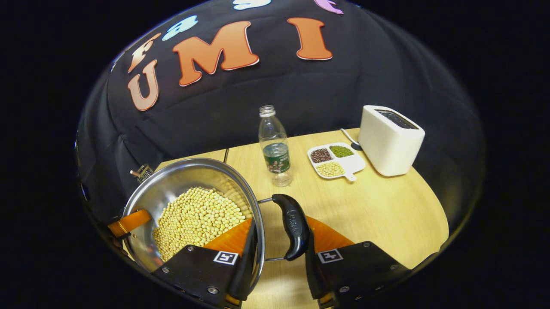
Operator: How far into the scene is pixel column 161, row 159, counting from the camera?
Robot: Depth: 26.5 in.
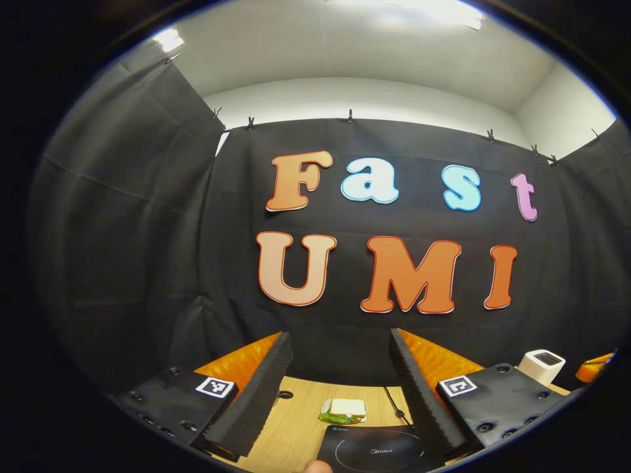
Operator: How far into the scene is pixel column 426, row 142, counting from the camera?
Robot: Depth: 33.5 in.
